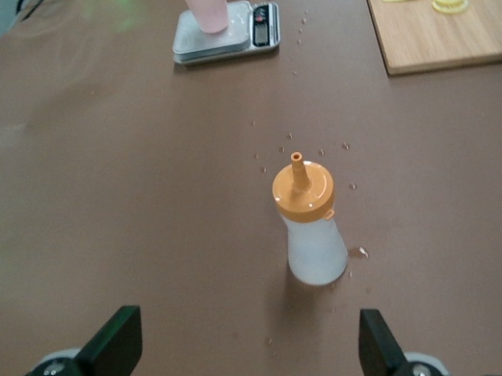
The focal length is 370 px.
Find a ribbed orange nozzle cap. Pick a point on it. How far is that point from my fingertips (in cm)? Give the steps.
Where the fingertips would meet: pixel (253, 316), depth ≈ 16.4 cm
Ribbed orange nozzle cap: pixel (302, 188), depth ≈ 28.2 cm
Forward = object depth − fingertip depth = 28.2 − 16.4 = 11.8 cm
Right of the fingertips ≈ 2.9 cm
Down from the fingertips ≈ -5.4 cm
Distance = √(forward² + right² + down²) = √(11.8² + 2.9² + (-5.4)²) = 13.3 cm
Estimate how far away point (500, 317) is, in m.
0.378
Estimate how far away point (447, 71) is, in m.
0.588
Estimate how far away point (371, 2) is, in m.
0.702
